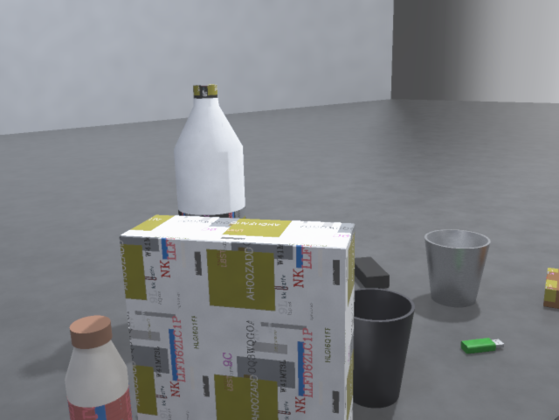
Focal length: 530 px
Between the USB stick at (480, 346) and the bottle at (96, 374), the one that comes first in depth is the bottle.
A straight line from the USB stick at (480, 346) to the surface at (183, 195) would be 40.0 centimetres long.
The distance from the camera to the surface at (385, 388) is 52.4 centimetres.
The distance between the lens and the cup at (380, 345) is 50.4 centimetres.
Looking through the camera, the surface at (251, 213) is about 126.4 centimetres away.
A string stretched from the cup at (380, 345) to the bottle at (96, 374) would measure 25.4 centimetres.
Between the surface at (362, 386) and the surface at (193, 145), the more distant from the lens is the surface at (193, 145).
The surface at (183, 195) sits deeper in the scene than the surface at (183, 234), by 28.0 centimetres.
